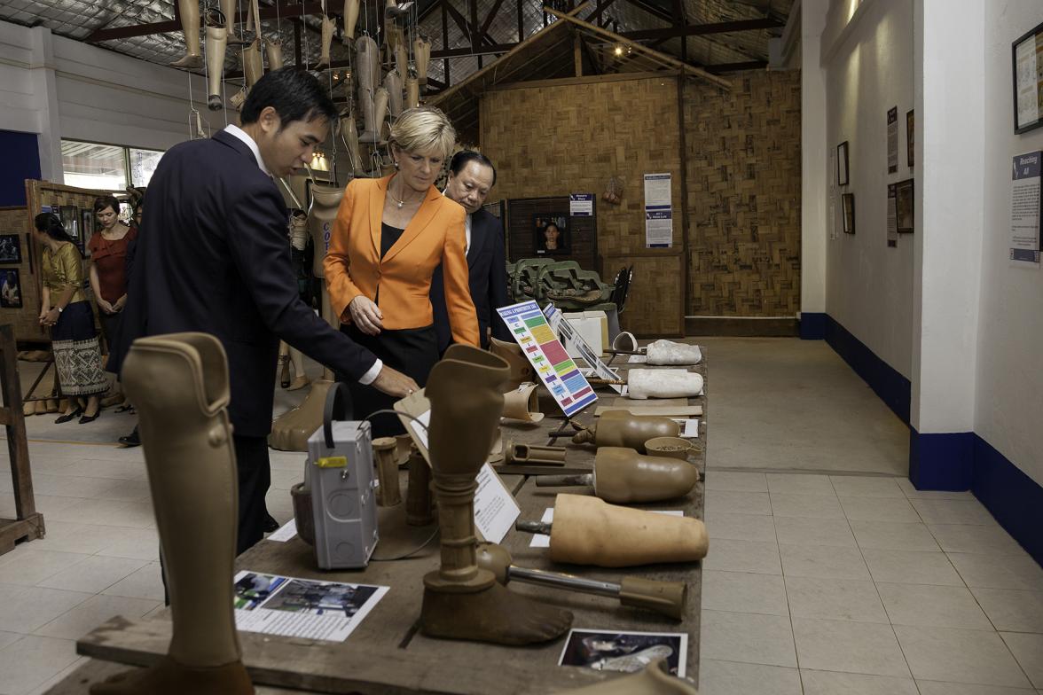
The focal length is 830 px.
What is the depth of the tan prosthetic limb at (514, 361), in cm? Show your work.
Edge pixels: (494, 338), (517, 388)
Real span ≈ 18.3 cm
Span in pixels = √((517 - 494)² + (388 - 338)²) = 55 px
Distance from the camera = focal length · real span / span in pixels = 830 · 18.3 / 55 = 276.2 cm
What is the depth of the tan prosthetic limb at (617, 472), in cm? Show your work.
Edge pixels: (535, 483), (699, 473)
Real span ≈ 33.2 cm
Span in pixels = √((699 - 535)² + (483 - 473)²) = 164 px
Distance from the camera = focal length · real span / span in pixels = 830 · 33.2 / 164 = 168.0 cm
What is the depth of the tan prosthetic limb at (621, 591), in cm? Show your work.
Edge pixels: (477, 559), (686, 603)
Real span ≈ 32.9 cm
Span in pixels = √((686 - 477)² + (603 - 559)²) = 214 px
Distance from the camera = focal length · real span / span in pixels = 830 · 32.9 / 214 = 127.6 cm
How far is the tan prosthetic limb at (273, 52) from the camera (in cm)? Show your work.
Edge pixels: (271, 39), (276, 69)
Real span ≈ 16.7 cm
Span in pixels = √((276 - 271)² + (69 - 39)²) = 30 px
Distance from the camera = focal length · real span / span in pixels = 830 · 16.7 / 30 = 462.0 cm
